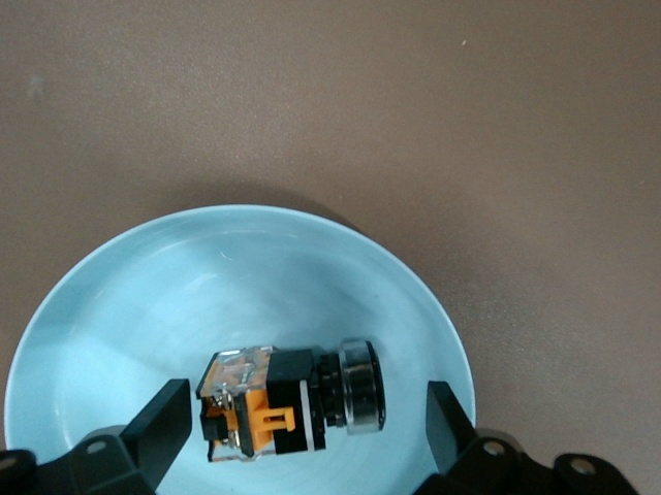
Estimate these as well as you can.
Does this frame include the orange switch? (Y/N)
Y
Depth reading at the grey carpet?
This photo doesn't show any grey carpet.
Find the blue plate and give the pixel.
(124, 309)
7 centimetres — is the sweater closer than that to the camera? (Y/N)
I can't spot any sweater.
